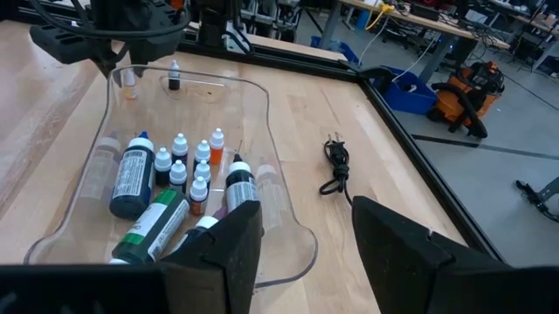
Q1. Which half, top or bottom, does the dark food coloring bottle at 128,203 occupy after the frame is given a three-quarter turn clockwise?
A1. Bottom.

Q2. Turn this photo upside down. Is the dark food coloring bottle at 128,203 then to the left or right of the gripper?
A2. Right.

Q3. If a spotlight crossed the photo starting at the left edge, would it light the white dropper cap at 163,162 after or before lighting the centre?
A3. Before.

